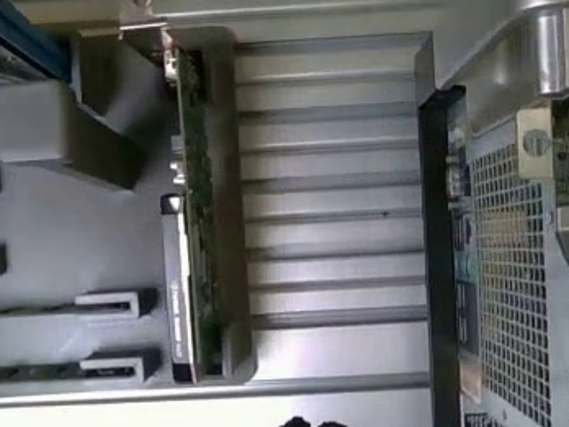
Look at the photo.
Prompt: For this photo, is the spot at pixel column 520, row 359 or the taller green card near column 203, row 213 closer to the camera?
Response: spot at pixel column 520, row 359

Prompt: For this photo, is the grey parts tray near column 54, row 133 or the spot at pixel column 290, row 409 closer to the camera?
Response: grey parts tray near column 54, row 133

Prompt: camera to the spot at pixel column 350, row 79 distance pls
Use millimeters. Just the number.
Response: 376

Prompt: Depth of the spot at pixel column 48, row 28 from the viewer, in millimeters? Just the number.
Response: 384

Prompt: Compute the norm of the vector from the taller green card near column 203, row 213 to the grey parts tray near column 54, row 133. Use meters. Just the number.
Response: 0.105

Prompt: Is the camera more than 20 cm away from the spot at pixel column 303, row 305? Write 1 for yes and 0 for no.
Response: 1

